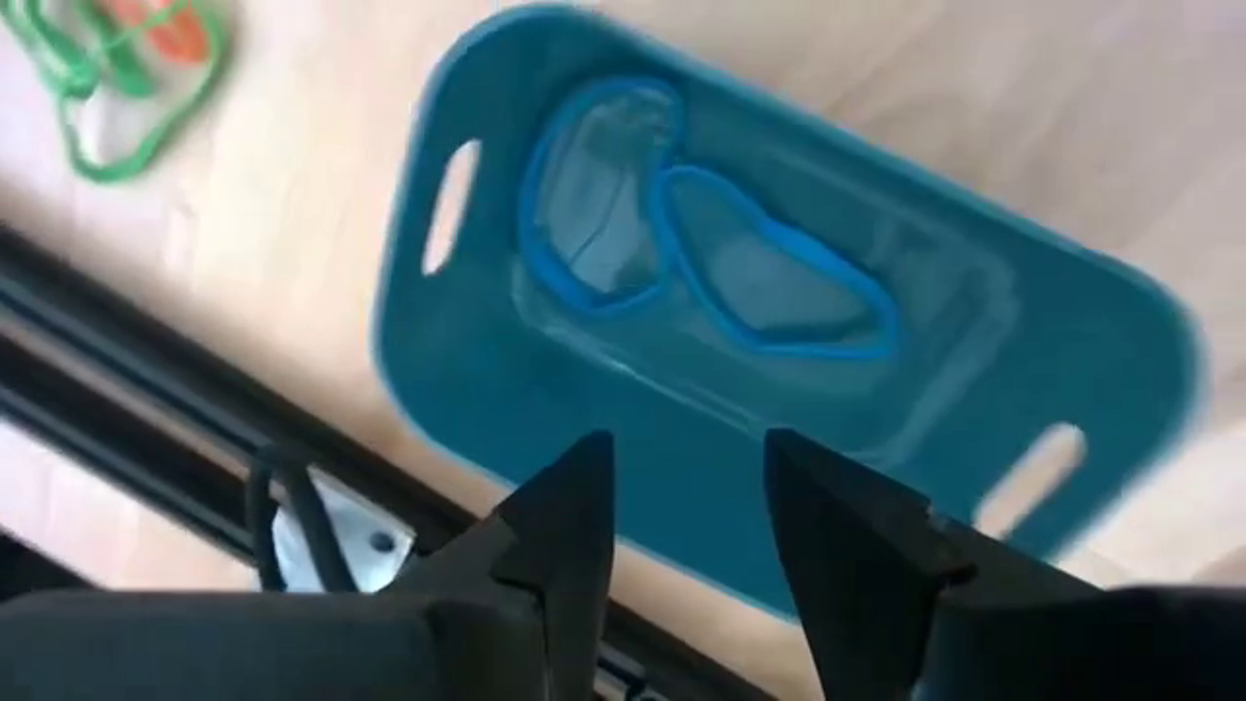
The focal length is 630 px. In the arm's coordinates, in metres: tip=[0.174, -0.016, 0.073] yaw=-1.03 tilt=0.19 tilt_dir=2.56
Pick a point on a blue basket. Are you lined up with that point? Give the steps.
Blue basket: pixel (779, 370)
Where the gripper would land: (712, 307)
Error right in the picture ~ 0.020 m
Error up in the picture ~ -0.019 m
Picture right, in the arm's axes = (cos(yaw), sin(yaw)) = (cos(-1.03), sin(-1.03)) = (0.515, -0.857)
Picture up, in the arm's axes = (-sin(yaw), cos(yaw)) = (0.857, 0.515)
Move = error right * picture right + error up * picture up = 0.020 * (0.515, -0.857) + (-0.019) * (0.857, 0.515) = (-0.006, -0.027) m
Target = tip + move = (0.174, -0.016) + (-0.006, -0.027) = (0.168, -0.043) m
Distance to move = sqrt((-0.006)**2 + (-0.027)**2) = 0.028 m
Lined up (within 0.02 m)? 0.028 >= 0.02, so no
